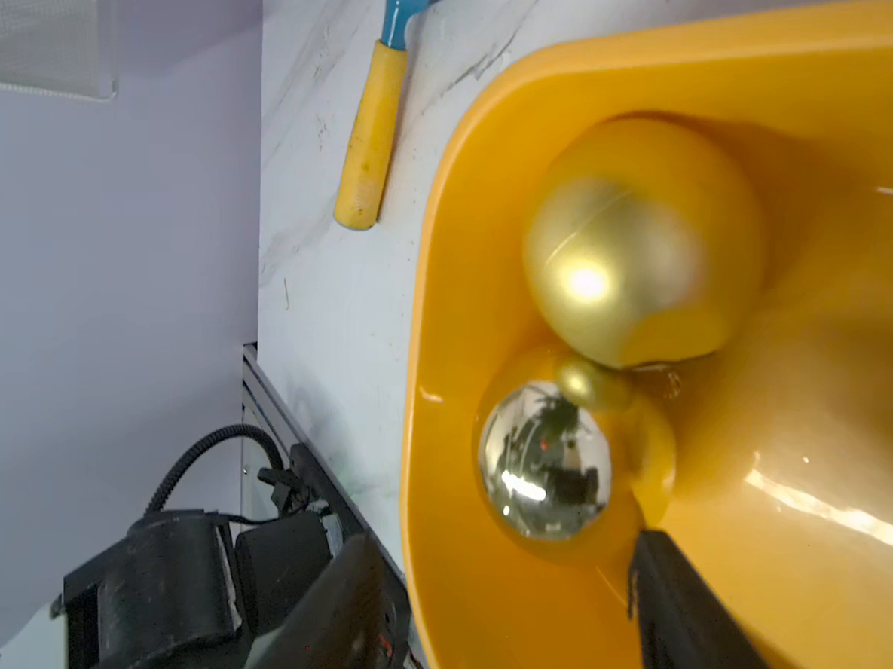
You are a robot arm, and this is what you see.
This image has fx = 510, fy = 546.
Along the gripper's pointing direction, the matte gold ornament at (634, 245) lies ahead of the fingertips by 0.04 metres.
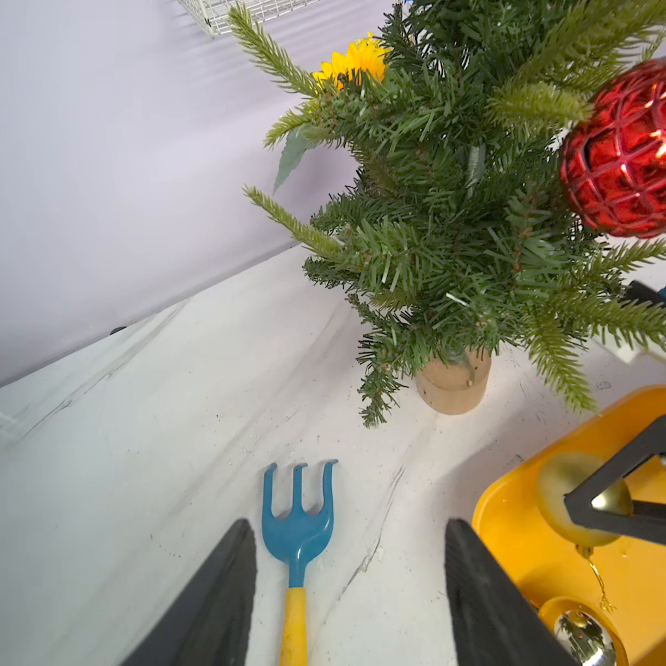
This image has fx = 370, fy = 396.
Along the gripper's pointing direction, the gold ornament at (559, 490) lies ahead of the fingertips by 0.12 metres.
